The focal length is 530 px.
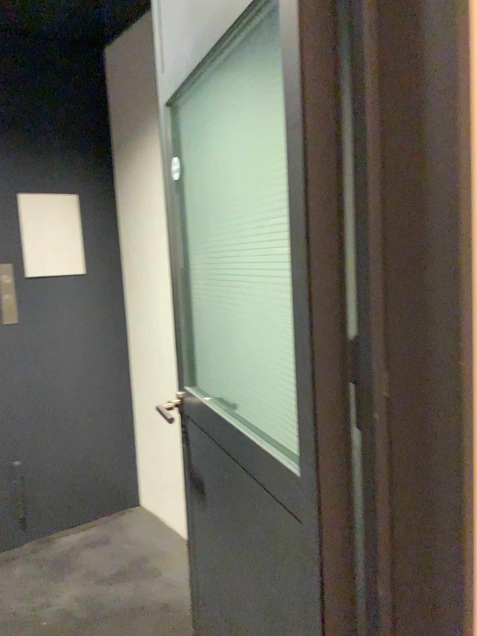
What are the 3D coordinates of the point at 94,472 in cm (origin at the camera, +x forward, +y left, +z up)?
(301, 82, -89)

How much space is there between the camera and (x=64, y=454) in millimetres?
2900

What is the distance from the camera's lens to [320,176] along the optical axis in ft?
2.65

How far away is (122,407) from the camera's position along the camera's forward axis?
10.0ft

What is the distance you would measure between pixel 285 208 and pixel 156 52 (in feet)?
2.64

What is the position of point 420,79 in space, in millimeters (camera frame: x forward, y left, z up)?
(652, -222, 291)

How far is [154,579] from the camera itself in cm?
237

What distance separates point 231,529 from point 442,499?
2.13ft

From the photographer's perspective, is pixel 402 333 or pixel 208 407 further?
pixel 208 407

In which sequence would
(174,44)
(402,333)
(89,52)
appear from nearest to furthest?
1. (402,333)
2. (174,44)
3. (89,52)

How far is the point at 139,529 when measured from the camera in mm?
2838

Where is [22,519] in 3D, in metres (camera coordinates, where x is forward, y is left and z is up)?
(2.77, 1.14, -1.06)

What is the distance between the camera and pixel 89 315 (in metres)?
2.94

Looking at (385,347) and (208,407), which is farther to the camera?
(208,407)

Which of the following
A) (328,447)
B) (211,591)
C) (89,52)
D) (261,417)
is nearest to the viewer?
(328,447)

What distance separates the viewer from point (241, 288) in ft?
3.49

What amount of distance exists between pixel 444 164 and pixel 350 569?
63 centimetres

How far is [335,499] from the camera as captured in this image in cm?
87

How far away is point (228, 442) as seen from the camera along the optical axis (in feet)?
3.90

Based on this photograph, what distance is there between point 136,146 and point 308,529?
2.10 meters

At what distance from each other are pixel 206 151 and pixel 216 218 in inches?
6.4

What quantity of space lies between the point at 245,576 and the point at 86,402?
6.57 ft

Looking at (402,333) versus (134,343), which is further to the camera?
(134,343)
